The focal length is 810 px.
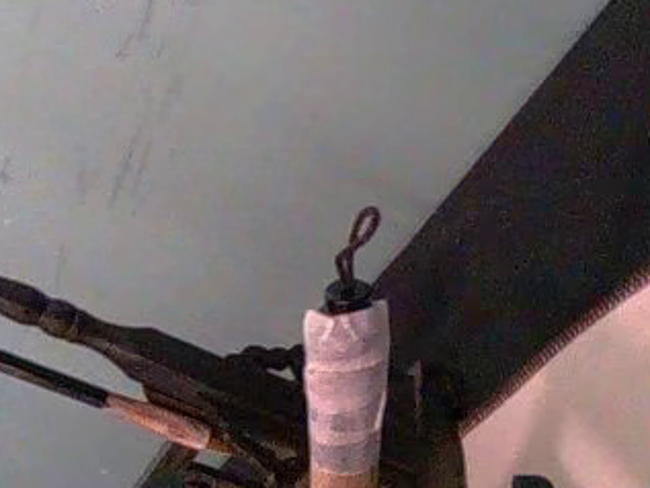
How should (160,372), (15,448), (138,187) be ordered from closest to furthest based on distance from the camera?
(160,372)
(138,187)
(15,448)

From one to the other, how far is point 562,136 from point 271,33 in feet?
0.47

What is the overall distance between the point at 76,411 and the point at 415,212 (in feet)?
1.03

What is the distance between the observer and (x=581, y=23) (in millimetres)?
373

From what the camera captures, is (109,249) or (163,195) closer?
(163,195)

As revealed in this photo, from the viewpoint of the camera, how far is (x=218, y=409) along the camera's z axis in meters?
0.27

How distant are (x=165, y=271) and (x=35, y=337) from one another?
0.12 m

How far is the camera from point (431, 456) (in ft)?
1.01

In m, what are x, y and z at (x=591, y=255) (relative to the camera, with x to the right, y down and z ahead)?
(0.097, 0.004, 0.295)

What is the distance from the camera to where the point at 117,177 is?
449 millimetres

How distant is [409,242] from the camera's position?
466mm

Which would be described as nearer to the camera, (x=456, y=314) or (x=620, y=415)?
(x=620, y=415)

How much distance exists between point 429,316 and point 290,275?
0.402ft

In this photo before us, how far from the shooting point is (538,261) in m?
0.33

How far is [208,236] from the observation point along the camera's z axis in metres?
0.48

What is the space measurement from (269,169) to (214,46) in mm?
77

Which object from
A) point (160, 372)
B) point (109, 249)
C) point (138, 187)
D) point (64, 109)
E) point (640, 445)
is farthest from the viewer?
point (109, 249)

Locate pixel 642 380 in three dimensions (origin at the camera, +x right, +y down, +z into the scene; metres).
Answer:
(0.095, 0.041, 0.242)

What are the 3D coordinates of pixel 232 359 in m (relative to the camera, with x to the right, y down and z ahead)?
(-0.033, 0.041, 0.287)

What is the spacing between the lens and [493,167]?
398mm

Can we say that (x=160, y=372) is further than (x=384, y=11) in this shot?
No

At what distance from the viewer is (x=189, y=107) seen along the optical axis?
0.42 metres

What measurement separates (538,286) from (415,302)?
4.25 inches
